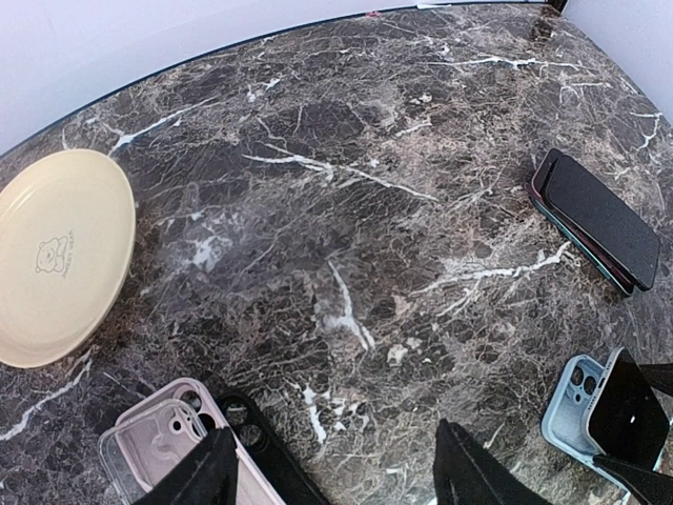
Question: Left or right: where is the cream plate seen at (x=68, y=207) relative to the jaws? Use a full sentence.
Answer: Relative to the end effector, the cream plate falls on the left.

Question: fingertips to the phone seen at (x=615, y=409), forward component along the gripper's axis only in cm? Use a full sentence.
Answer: Moving straight along its axis, the tool tip reaches the level of the phone seen at (x=615, y=409) after 6 cm.

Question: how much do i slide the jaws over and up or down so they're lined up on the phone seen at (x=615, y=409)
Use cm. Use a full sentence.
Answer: For a straight-on approach to the phone seen at (x=615, y=409), shift the end effector 20 cm to the right and 9 cm down.

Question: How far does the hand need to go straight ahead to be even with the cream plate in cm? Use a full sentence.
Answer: Only counting the approach direction, the cream plate is forward of the fingertip plane by 20 cm.

